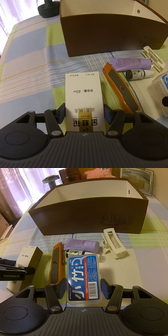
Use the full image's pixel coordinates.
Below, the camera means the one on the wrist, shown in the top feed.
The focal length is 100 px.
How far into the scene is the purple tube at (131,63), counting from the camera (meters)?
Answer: 0.214 m
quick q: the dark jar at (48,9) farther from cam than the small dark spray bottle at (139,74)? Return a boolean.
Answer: true
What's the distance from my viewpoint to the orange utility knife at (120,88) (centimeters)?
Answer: 19.1 cm
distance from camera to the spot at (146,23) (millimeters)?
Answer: 166 mm
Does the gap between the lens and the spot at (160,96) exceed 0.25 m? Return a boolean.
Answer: false
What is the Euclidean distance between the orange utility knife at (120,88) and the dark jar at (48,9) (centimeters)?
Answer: 44.7 cm
